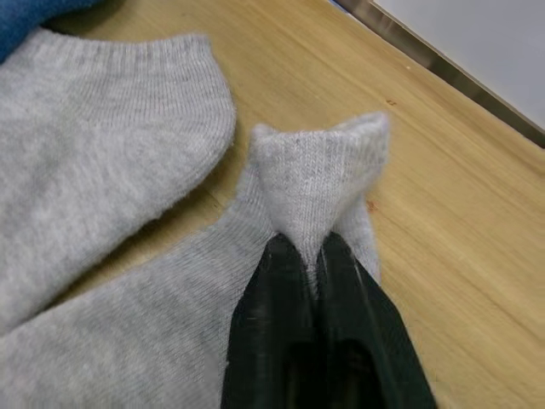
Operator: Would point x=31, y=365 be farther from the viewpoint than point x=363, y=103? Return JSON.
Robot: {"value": false}
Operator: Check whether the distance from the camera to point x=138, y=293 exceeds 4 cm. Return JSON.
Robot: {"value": true}
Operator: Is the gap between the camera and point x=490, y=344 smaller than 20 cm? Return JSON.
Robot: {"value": true}
